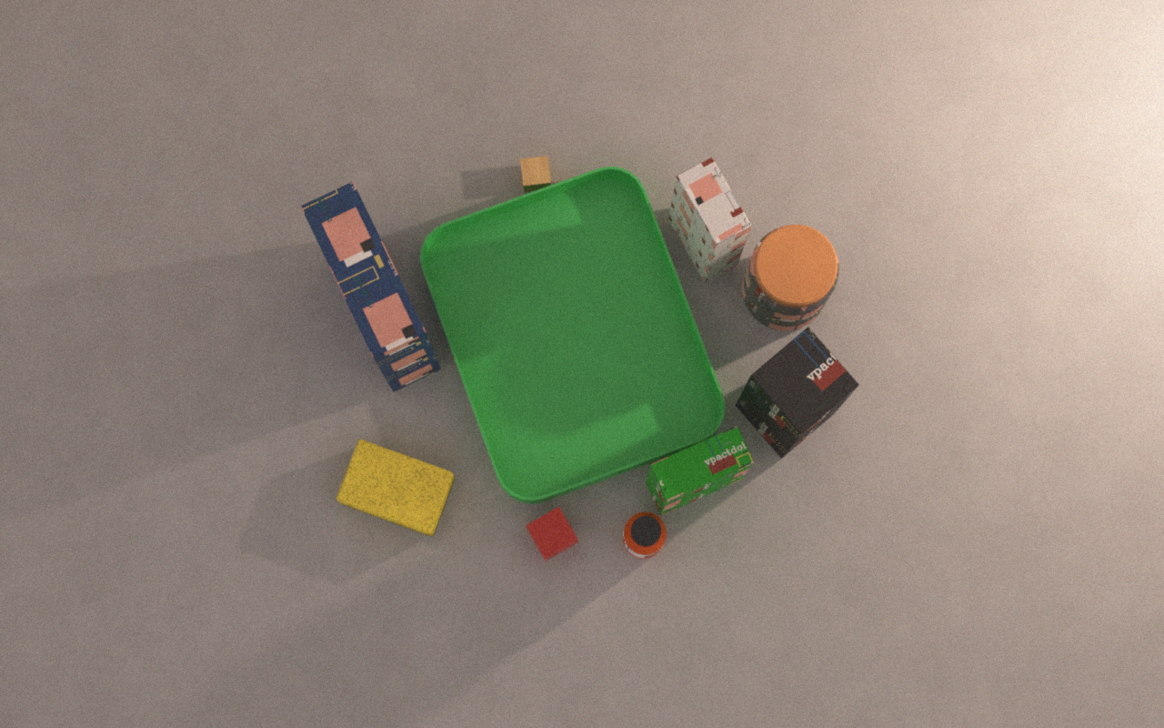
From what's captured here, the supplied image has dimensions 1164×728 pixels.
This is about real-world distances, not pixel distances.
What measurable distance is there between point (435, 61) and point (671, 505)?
0.549 metres

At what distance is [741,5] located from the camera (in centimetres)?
224.8

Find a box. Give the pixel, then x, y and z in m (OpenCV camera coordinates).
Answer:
(795, 392), at (0.202, 0.027, 1.977)

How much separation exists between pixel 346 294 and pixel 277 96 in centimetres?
35.3

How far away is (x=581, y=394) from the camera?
2176 millimetres

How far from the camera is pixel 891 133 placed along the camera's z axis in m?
2.225

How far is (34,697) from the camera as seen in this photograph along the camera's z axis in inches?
83.75

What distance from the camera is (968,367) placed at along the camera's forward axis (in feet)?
7.165

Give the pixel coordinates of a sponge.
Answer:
(396, 488)

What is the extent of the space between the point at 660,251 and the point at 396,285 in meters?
0.345

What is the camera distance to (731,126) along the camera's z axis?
7.303 ft

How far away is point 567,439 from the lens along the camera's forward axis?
216.8 centimetres

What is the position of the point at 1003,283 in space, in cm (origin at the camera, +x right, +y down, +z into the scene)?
(44.4, -8.5, 219.8)

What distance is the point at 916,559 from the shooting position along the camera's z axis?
7.057ft

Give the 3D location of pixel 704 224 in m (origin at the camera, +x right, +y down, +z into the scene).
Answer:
(0.118, -0.135, 2.019)

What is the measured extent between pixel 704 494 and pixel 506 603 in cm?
23.1
